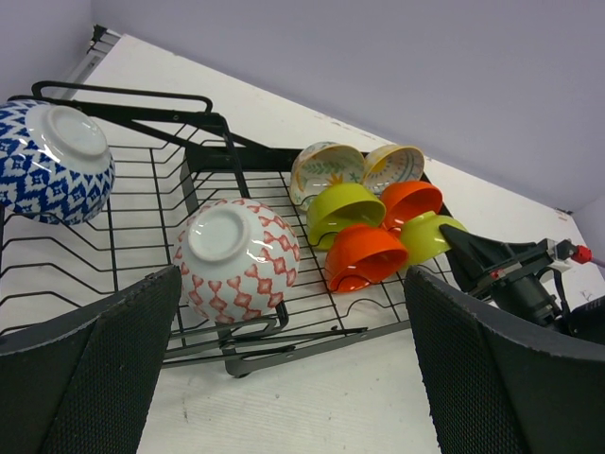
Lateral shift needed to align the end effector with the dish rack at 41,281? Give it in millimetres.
Left 260 mm
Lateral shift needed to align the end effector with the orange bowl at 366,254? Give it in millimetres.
Right 75 mm
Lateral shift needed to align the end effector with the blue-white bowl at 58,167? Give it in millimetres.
Left 181 mm
